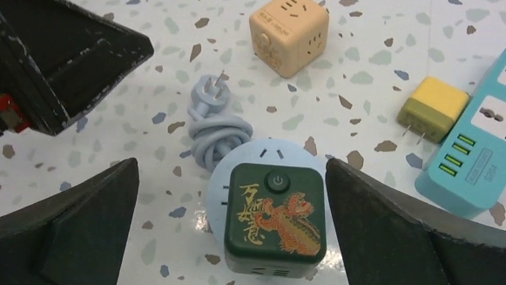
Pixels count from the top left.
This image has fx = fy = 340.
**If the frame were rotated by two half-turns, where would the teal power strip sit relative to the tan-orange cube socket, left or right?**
right

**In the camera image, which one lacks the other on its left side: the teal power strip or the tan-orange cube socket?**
the tan-orange cube socket

